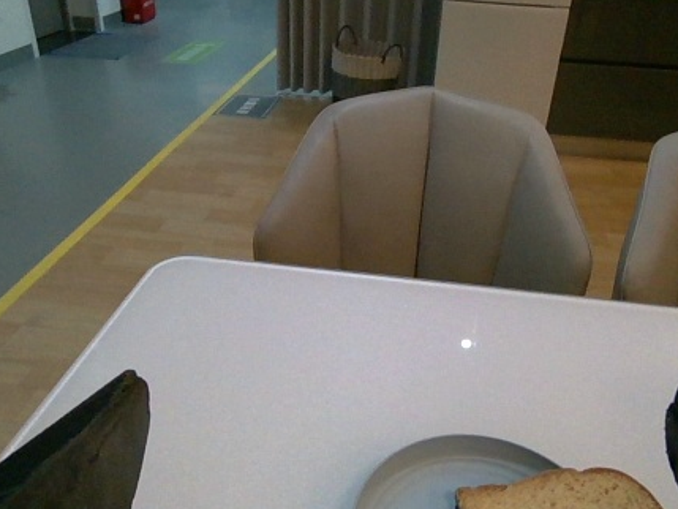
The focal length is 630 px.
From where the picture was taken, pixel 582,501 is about 0.459 metres away.
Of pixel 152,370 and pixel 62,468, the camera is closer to pixel 62,468.
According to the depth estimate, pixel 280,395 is 0.631 metres from the camera.
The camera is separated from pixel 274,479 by 0.530 metres.
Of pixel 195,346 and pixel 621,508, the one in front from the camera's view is pixel 621,508.
